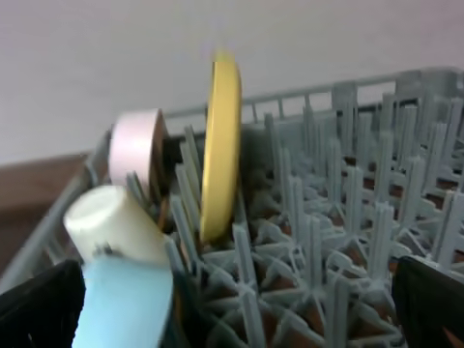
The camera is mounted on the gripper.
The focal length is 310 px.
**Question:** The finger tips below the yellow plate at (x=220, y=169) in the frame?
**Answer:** yes

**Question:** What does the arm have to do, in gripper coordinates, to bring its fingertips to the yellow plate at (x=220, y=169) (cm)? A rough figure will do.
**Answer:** left by 1 cm / down by 2 cm / forward by 14 cm

